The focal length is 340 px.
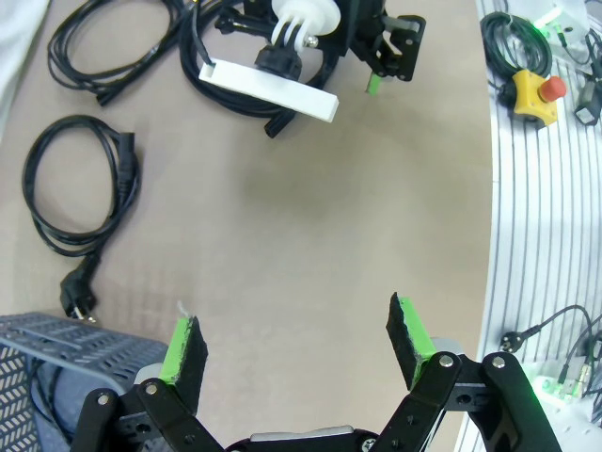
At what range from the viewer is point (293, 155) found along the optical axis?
32.0 centimetres

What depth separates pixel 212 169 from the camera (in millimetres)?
316

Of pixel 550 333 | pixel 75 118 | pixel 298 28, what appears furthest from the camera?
pixel 550 333

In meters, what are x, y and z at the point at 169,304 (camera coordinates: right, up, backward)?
(-0.127, -0.071, -0.308)

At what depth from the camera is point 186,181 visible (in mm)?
315

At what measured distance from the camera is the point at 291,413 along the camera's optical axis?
30.7cm

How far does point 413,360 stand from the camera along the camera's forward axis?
10.4 cm

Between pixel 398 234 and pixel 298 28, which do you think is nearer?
pixel 298 28

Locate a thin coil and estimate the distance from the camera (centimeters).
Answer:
(83, 193), 31.0 centimeters

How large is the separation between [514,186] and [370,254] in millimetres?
334

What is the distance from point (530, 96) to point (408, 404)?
1.817 feet

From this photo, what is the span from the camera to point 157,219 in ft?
1.023

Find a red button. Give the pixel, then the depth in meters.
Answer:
[535,89], 0.429 meters

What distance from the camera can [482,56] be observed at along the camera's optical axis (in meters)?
0.336

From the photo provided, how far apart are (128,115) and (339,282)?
0.277 meters

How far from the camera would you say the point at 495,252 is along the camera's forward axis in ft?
1.537

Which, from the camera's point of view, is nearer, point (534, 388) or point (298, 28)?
point (298, 28)

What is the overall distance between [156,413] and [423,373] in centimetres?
7.6

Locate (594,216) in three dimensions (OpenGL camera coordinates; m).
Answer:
(0.563, 0.029, -0.485)
